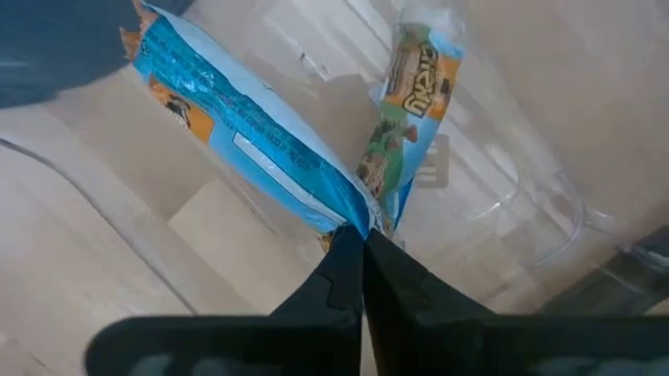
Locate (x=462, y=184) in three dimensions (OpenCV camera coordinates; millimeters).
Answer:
(71, -2, 188)

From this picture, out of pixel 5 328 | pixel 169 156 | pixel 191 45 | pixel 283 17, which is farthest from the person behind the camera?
pixel 5 328

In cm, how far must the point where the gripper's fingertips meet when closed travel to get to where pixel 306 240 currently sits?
9.7

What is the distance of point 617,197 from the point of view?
0.185m

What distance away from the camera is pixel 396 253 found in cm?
8.0

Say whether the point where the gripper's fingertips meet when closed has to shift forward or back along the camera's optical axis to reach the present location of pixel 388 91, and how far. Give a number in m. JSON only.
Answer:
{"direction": "forward", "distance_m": 0.050}

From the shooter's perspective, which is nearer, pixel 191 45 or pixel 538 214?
pixel 191 45

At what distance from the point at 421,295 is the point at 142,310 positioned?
0.222 metres

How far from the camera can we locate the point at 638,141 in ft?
0.583

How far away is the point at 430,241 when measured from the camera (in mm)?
195

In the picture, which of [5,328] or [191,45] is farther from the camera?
[5,328]

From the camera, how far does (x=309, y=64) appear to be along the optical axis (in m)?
0.180

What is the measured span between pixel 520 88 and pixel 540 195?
61 mm

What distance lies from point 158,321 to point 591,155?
0.218 meters

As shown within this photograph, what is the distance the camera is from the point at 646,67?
17.0 centimetres

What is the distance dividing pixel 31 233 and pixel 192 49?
19.9 cm

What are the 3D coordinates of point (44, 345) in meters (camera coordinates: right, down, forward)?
(-0.202, 0.110, 0.232)

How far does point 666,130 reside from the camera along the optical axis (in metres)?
0.176

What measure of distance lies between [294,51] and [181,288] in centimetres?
16.1

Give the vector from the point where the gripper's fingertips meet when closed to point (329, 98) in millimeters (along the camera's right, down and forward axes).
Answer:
(-13, -67, 74)

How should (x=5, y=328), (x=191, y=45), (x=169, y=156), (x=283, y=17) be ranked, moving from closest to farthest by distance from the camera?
(x=191, y=45)
(x=283, y=17)
(x=169, y=156)
(x=5, y=328)

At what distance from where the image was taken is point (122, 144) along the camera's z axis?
0.649 feet

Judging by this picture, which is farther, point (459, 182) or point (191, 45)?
point (459, 182)

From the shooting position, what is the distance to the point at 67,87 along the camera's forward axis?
0.629 ft

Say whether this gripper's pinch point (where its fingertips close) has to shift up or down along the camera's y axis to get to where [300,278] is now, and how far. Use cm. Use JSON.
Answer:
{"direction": "down", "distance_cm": 3.8}

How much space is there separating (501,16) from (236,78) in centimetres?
14.2

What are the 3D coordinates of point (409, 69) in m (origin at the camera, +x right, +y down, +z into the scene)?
(0.034, -0.053, 0.152)
